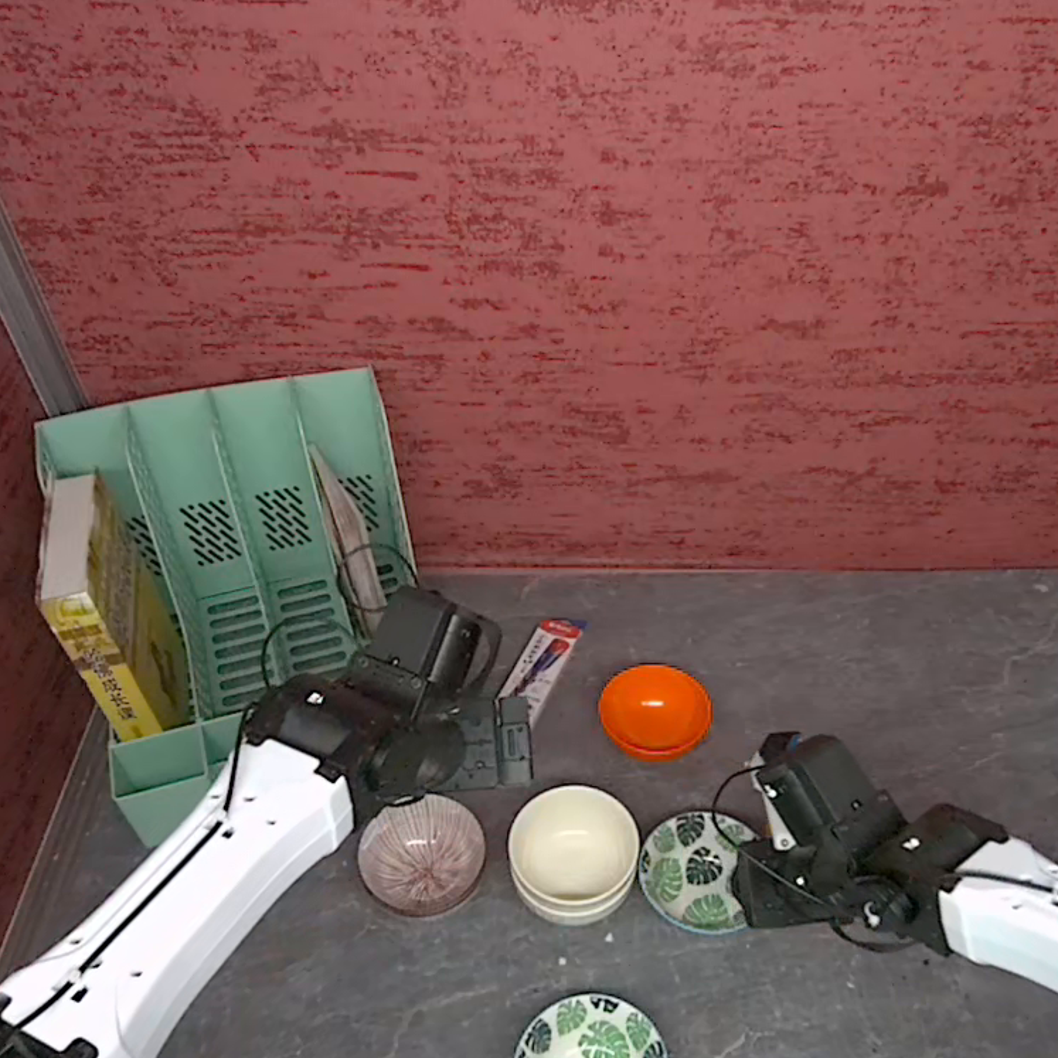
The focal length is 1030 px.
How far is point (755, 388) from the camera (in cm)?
106.9
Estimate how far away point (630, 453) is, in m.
1.133
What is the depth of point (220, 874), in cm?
48.9
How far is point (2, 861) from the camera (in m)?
0.981
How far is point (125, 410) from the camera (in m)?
1.003
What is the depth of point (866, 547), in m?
1.248
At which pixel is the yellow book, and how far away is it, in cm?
(112, 604), 89.7 cm
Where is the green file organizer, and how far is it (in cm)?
(259, 510), 113.9 cm
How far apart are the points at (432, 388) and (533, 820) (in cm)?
46.8
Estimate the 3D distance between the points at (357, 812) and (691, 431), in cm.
68.9
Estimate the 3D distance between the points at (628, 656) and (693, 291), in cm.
39.2
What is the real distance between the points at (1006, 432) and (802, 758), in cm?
62.6
